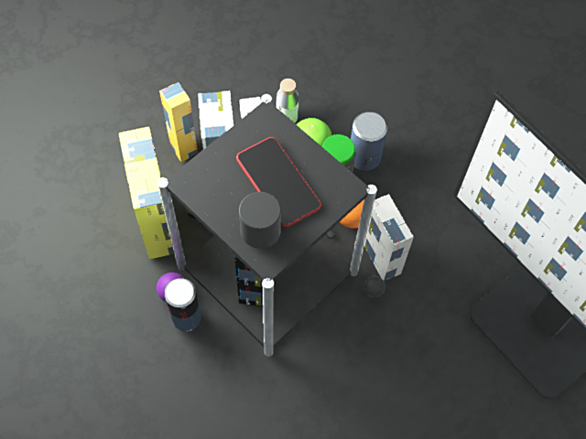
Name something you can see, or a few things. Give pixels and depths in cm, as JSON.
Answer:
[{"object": "cylinder", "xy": [260, 219], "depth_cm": 127.0}, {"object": "phone", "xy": [279, 180], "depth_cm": 136.9}]

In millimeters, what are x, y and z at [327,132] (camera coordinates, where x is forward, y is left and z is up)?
(1735, -67, 171)

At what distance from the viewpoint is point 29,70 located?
73.28 inches

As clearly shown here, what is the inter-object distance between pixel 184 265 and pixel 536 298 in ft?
2.16

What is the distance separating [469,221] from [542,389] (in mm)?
349

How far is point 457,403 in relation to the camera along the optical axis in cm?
156.9

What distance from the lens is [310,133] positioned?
1.72 meters

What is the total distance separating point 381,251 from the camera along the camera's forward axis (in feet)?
5.27

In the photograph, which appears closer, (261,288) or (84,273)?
(261,288)

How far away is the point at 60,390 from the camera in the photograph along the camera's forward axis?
5.129ft

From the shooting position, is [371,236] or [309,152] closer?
[309,152]

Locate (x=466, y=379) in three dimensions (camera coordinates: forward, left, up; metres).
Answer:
(1.589, -0.311, -0.287)

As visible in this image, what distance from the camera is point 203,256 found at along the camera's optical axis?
5.470 ft

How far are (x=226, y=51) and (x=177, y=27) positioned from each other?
0.12 m

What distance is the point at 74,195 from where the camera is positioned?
1.74m

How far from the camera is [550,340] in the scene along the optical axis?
161.4 centimetres

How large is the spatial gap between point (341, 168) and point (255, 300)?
0.34 m

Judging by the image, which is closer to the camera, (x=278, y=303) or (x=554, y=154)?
(x=554, y=154)
